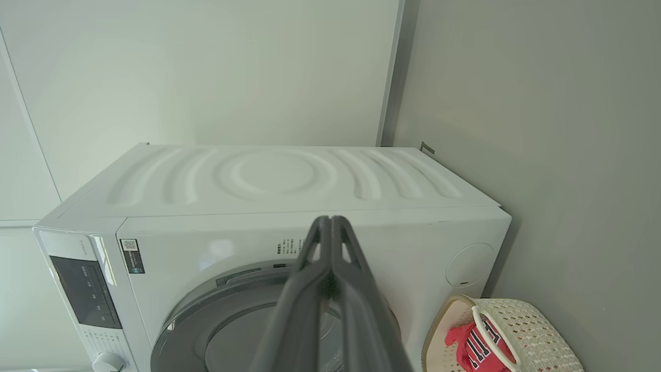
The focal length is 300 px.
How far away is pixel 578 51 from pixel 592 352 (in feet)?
1.538

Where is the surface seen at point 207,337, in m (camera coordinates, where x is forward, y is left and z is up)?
(0.528, 0.235, -0.286)

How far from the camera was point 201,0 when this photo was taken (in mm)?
853

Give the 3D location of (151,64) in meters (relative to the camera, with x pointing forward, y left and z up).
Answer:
(0.891, 0.527, 0.357)

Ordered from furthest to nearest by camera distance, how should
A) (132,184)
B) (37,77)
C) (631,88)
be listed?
(37,77), (132,184), (631,88)

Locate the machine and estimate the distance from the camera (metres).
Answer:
[272,181], 0.660 metres

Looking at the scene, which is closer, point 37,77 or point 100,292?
point 100,292

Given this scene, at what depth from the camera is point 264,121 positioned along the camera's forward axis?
1030 millimetres

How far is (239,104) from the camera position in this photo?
0.994 meters

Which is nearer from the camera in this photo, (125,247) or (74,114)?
(125,247)

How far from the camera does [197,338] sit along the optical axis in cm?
51.7

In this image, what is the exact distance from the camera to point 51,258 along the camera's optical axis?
0.477 m

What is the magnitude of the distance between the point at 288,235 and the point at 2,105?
99.2 centimetres

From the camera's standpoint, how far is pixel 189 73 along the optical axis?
92.5 cm

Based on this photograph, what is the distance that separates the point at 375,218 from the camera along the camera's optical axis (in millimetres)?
521

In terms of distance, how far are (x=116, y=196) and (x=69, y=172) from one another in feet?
1.960

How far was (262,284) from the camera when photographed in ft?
1.579

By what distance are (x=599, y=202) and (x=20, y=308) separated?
67.72 inches
